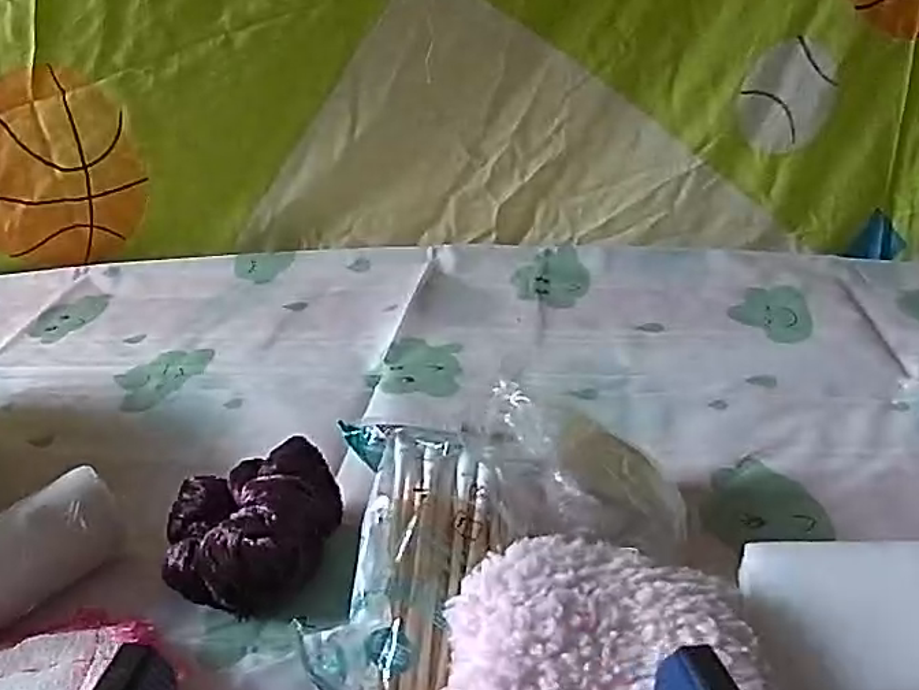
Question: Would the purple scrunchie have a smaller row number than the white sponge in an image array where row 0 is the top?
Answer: yes

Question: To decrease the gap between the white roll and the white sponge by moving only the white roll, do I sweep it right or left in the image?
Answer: right

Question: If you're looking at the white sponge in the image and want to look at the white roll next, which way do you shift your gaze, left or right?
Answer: left

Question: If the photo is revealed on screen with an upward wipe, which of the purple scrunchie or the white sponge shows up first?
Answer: the white sponge

